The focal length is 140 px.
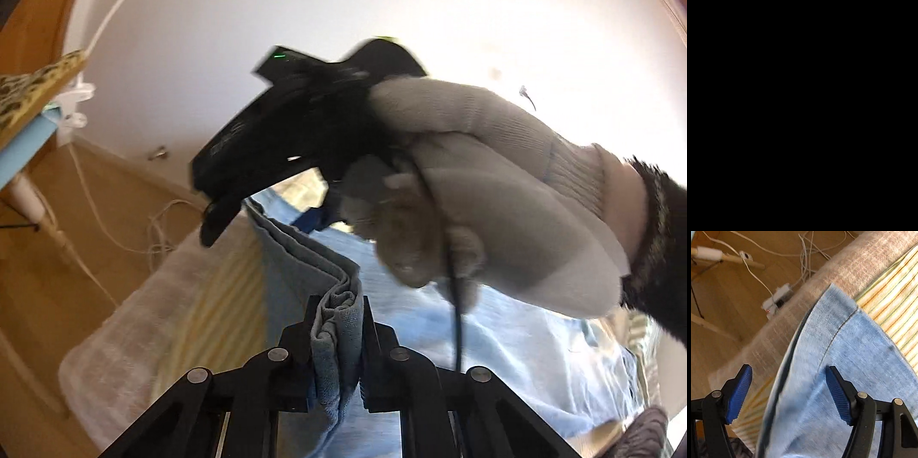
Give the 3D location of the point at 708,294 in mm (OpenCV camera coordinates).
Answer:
(-550, -284, 604)

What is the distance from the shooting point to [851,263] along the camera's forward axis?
117mm

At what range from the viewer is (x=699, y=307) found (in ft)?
2.04

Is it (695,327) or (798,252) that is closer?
(798,252)

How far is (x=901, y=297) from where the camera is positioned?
101 millimetres

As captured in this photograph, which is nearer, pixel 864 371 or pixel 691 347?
pixel 864 371

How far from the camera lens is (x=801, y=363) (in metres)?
0.11

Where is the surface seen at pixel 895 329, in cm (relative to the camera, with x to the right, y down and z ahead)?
(8.5, -1.2, 10.5)

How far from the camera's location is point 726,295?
0.58 metres

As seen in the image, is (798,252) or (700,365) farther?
(700,365)

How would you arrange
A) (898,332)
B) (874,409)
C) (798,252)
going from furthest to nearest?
(798,252), (898,332), (874,409)

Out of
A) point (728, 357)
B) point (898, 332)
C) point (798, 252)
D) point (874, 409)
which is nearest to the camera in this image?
point (874, 409)

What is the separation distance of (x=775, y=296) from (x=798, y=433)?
45.2 centimetres

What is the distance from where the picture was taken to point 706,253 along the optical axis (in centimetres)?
27.3

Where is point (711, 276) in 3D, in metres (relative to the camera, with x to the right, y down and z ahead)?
(-0.549, -0.403, 0.598)

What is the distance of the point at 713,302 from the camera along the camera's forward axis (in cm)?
59.7

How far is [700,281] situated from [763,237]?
1.681 feet

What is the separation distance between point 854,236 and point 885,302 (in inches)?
20.16

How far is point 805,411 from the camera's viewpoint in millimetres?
123

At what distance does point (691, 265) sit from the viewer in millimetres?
426

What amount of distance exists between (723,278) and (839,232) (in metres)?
0.64

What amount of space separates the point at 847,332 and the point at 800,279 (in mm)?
444

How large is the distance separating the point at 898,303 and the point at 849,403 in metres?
0.10
